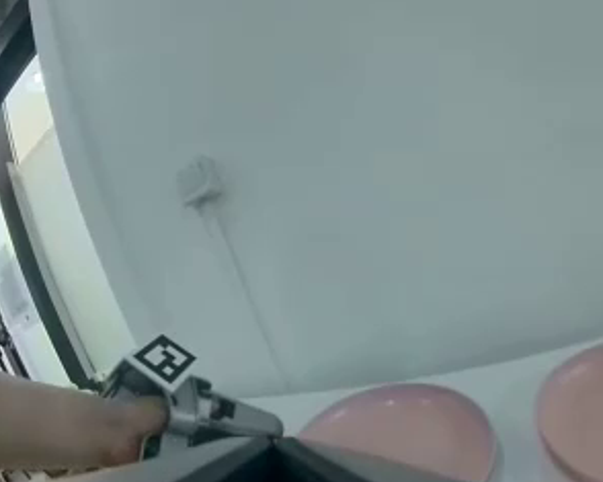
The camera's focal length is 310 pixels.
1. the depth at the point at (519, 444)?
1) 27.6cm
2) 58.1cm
1
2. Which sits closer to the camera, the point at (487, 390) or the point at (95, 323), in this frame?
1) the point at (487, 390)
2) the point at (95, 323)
1
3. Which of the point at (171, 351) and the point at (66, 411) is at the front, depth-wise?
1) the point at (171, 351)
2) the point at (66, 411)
2
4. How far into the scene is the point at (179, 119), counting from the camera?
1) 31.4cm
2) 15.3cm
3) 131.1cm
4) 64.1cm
4
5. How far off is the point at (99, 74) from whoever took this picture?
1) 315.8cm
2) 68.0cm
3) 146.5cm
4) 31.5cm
2
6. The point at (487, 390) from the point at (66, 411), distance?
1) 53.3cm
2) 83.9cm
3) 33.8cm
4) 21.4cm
1
